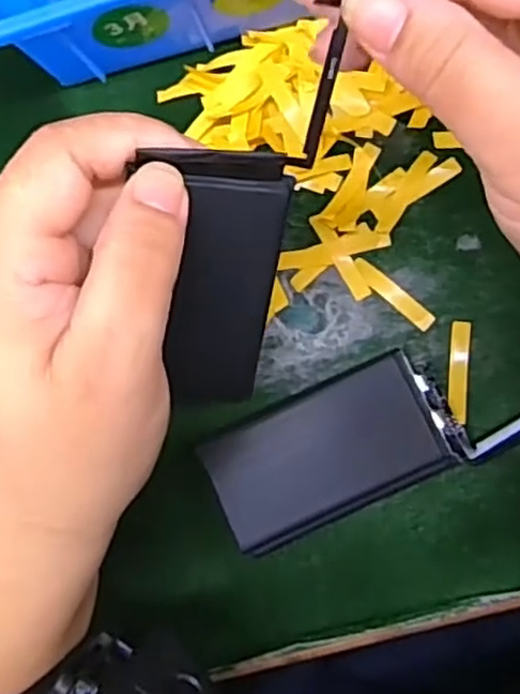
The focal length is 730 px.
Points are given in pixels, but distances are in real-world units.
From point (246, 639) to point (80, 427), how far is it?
148 mm

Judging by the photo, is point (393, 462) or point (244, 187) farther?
point (393, 462)

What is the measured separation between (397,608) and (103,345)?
16.9 cm

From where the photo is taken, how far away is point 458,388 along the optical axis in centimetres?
27.8

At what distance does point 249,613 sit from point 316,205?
0.160 meters

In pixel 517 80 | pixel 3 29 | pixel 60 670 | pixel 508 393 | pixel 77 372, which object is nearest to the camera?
pixel 517 80

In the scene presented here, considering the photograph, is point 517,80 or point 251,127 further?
point 251,127

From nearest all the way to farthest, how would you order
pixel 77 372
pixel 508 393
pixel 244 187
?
pixel 77 372 → pixel 244 187 → pixel 508 393

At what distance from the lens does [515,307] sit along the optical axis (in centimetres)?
28.0

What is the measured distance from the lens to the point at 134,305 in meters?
0.171

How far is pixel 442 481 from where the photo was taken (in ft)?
0.910

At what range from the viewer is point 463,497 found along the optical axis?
0.907 ft

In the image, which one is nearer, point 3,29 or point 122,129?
point 122,129

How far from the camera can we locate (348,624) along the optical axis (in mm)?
278

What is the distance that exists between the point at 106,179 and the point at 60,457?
0.070 m

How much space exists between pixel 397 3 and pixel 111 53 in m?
0.163

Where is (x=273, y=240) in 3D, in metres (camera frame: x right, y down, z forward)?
(0.004, -0.030, 0.204)

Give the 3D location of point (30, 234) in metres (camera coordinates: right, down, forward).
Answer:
(-0.054, -0.027, 0.172)

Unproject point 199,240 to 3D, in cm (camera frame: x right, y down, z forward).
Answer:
(-1.6, -2.9, 19.6)

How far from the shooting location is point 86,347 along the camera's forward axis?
0.169 metres

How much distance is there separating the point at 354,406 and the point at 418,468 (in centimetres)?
3.3

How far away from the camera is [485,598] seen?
0.273m

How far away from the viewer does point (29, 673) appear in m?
0.212
